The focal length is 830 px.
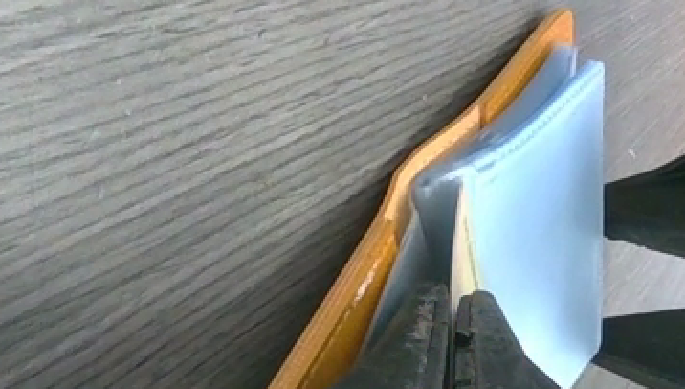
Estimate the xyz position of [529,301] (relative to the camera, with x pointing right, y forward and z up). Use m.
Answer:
(0.045, 0.193, -0.025)

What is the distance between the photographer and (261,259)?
0.127 m

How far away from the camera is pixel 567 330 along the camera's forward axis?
0.699 ft

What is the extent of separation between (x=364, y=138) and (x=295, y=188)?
0.020 meters

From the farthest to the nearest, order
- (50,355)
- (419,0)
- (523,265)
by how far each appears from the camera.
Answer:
(523,265) > (419,0) > (50,355)

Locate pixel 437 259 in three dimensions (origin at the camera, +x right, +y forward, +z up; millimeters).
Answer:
(19, 161, -13)

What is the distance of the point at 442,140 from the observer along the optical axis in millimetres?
165

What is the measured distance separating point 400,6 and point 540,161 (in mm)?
56

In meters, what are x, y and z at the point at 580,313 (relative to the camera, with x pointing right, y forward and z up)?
(0.065, 0.219, -0.032)

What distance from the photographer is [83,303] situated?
101 mm

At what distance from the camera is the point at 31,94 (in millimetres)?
92

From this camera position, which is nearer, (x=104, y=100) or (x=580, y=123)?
(x=104, y=100)

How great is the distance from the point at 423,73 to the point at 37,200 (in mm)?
85

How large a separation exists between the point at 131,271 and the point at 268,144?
2.9 cm

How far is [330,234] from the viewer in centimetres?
14.1

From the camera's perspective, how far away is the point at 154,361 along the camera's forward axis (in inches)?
4.40

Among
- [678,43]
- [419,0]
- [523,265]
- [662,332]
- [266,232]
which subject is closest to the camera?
[266,232]

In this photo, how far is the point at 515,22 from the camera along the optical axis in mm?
192

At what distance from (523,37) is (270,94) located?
0.095 m

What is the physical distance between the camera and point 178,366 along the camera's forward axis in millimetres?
115

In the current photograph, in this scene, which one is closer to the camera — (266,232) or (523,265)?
(266,232)

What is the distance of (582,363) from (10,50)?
178mm

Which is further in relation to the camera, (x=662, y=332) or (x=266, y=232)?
(x=662, y=332)
